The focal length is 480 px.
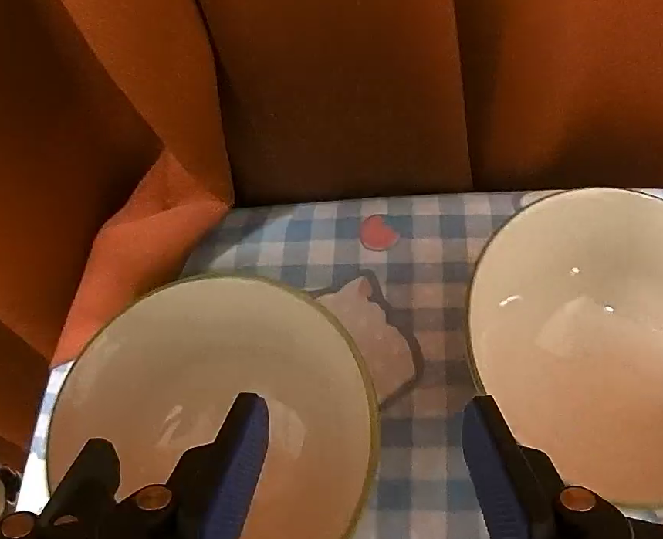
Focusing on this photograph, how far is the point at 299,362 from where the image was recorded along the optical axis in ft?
0.543

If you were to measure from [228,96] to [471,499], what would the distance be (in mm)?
203

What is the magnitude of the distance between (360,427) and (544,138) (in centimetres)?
18.6

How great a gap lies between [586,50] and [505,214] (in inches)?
4.14

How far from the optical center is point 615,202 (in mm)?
166

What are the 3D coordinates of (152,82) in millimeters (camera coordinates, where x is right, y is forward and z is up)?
(-68, 160, 70)

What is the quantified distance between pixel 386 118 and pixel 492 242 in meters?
0.092

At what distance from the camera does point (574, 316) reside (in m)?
0.179

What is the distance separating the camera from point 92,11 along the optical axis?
5.17 inches

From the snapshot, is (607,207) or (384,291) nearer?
(607,207)

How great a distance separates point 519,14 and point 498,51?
0.022m

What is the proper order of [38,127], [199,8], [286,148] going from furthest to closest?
[38,127] → [286,148] → [199,8]

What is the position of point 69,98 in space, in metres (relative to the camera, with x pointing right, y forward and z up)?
(-0.182, 0.277, 0.118)

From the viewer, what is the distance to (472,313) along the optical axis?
0.149 meters

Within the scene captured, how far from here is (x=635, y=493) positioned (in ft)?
0.361

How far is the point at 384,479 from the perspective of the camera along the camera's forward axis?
0.620 feet

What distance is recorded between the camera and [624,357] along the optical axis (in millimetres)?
171

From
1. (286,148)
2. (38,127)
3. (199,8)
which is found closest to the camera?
(199,8)

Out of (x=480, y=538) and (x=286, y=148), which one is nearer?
(x=480, y=538)

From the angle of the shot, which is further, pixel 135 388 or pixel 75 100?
pixel 75 100

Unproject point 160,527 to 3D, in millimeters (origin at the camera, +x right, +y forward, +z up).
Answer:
(-30, 68, -43)

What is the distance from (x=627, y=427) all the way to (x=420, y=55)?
17.6 centimetres

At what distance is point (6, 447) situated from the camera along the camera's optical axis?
0.577 metres
